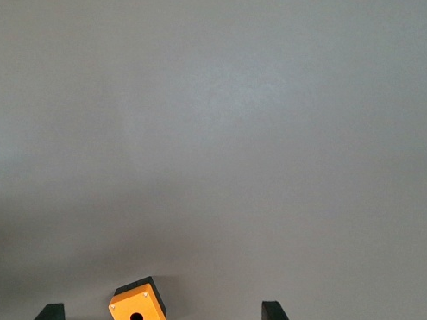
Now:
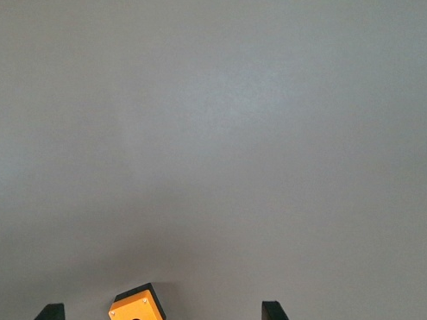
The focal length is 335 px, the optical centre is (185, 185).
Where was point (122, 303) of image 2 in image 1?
[122, 296]
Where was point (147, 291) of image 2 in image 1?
[148, 285]
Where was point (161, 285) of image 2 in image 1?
[162, 279]
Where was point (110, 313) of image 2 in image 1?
[110, 307]
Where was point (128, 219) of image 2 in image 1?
[129, 212]
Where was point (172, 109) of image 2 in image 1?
[174, 99]
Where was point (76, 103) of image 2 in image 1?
[75, 92]
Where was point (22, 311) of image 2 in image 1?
[21, 304]
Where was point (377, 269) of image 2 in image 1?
[381, 264]
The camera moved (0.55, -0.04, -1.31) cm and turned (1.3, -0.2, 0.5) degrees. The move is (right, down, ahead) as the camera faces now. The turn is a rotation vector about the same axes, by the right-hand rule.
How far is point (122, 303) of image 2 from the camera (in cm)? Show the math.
Match in image 1: (122, 296)
Lens distortion: small
Without the rotation = (122, 296) rotated by (-1.3, 0.2, -0.5) degrees = (124, 305)
Disparity in x = 124 - 122 = 2 px, too small to triangulate
Depth by eye: about 57.3 cm
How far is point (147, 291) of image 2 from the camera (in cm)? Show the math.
Match in image 1: (148, 285)
Lens distortion: small
Without the rotation = (148, 285) rotated by (-1.3, 0.2, -0.5) degrees = (150, 294)
Disparity in x = 150 - 147 = 3 px, too small to triangulate
Depth by eye: about 58.3 cm
